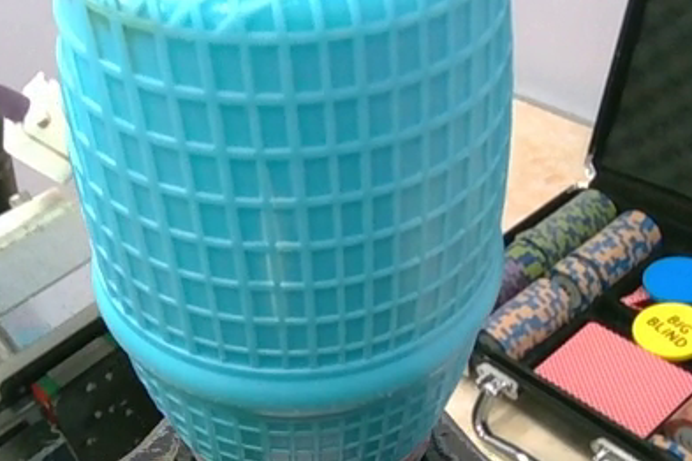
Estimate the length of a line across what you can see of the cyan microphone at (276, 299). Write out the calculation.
Physical size ≈ 4.4 cm
Endpoints: (97, 299), (493, 299)
Size in the image = 493 - 97 = 396 px
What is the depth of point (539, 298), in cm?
54.0
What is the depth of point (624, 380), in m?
0.499
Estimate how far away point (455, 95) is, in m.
0.067
